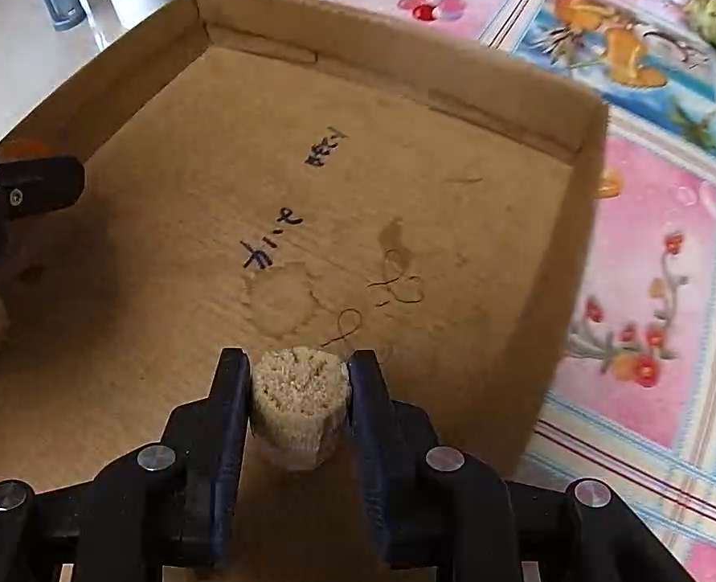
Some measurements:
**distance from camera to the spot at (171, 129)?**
Around 20.1 centimeters.

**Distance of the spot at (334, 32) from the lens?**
It's about 19.5 centimeters away.

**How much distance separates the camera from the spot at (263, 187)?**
I'd say 18.2 centimeters.

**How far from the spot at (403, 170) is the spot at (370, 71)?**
Around 5.5 centimeters.

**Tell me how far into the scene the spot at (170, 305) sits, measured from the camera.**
Maybe 15.8 centimeters.

